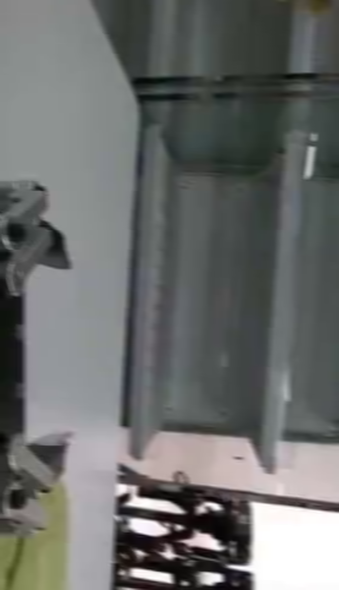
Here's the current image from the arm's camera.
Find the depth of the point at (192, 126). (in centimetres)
~112.6 centimetres
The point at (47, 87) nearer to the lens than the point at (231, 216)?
Yes
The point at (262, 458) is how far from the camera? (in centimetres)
~105.3 centimetres
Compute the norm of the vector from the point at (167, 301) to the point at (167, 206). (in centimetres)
~29.4 centimetres
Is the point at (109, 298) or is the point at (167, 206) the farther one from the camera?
The point at (167, 206)
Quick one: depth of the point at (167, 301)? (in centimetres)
~130.0 centimetres
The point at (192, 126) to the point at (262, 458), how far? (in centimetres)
~91.0 centimetres
